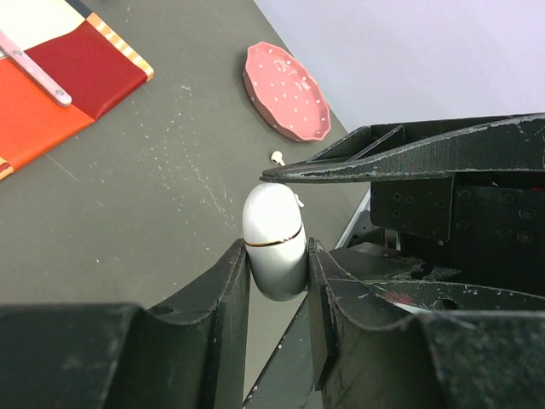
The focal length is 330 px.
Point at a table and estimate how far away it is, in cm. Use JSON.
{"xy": [170, 205], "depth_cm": 35.4}
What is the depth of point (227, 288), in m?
0.091
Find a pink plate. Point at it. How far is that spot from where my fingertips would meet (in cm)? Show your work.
Where the fingertips would meet: at (279, 247), depth ≈ 14.9 cm
Pink plate: at (288, 91), depth ≈ 59.5 cm
Ahead = object depth − fingertip depth = 59.5 − 14.9 = 44.6 cm
Right of the fingertips ≈ 1.9 cm
Down from the fingertips ≈ -22.2 cm
Total distance = √(ahead² + right² + down²) = √(44.6² + 1.9² + (-22.2)²) = 49.9 cm
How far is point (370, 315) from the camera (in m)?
0.071
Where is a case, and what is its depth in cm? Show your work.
Location: (272, 224)
Opposite edges: (266, 183), (284, 301)
Span in pixels = √((284 − 266)² + (301 − 183)²) = 119 px
True span ≈ 4.9 cm
Distance from the camera = focal length × true span / span in pixels = 330 × 4.9 / 119 = 13.6 cm
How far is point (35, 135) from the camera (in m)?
0.284
